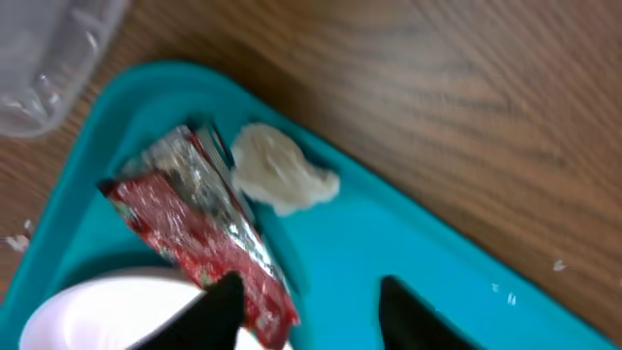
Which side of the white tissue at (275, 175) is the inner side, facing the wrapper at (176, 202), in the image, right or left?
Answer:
Left.
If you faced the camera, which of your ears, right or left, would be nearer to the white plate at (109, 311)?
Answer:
Right.
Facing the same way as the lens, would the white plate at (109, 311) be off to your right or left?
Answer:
Left.
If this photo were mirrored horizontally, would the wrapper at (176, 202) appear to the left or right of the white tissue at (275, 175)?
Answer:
Right.
